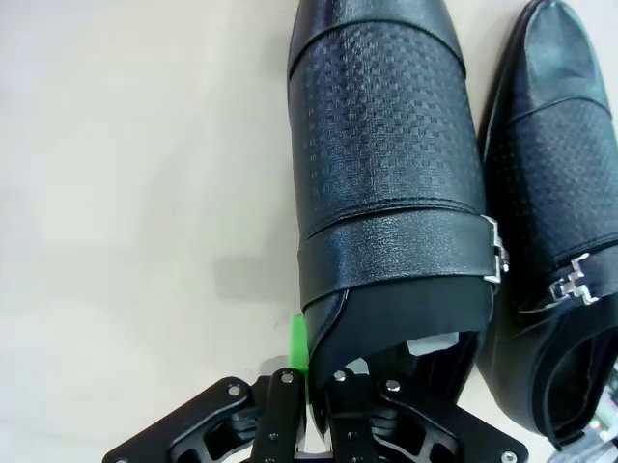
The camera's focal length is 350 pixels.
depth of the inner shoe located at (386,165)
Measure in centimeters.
11 centimetres
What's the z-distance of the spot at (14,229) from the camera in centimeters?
17 centimetres
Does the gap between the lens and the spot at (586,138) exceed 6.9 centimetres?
yes
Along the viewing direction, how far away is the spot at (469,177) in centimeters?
12 centimetres
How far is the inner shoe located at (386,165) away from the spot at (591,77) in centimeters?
15 centimetres
